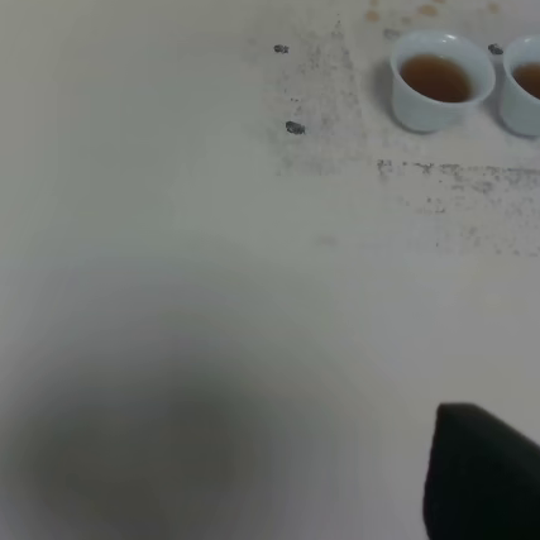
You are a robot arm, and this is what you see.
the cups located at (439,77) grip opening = 6.2 cm
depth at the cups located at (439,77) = 47.9 cm
